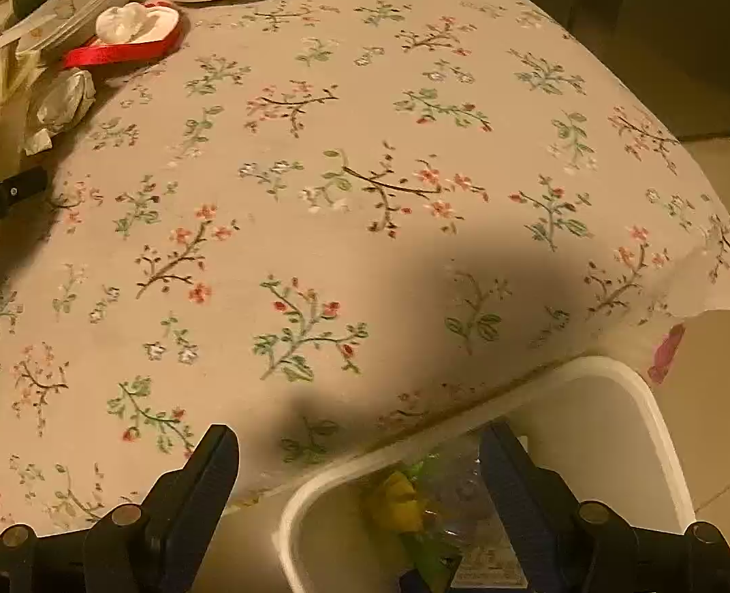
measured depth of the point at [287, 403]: 162 millimetres
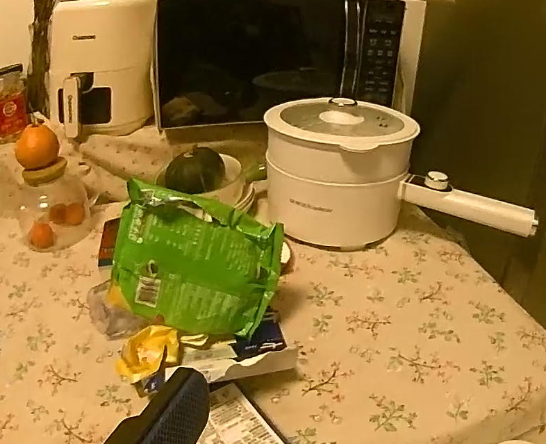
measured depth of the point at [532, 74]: 586 millimetres
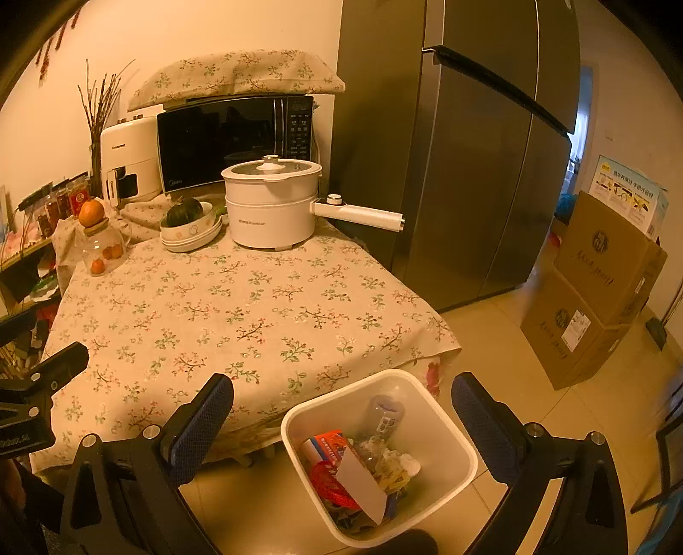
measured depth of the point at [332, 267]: 540 millimetres
